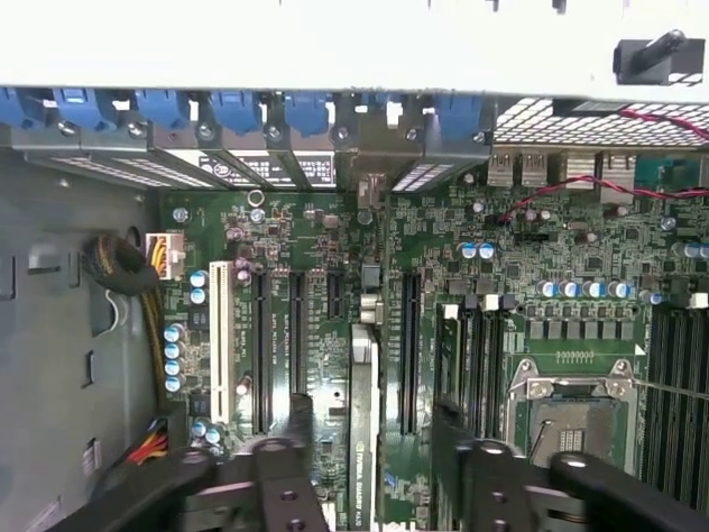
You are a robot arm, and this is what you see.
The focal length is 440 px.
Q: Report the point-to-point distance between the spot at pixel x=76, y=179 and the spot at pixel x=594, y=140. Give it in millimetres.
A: 220 mm
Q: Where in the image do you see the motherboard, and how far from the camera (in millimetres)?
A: x=330, y=256, 242 mm
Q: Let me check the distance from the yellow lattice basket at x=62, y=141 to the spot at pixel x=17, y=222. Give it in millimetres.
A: not visible
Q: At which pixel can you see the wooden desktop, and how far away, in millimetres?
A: not in this picture
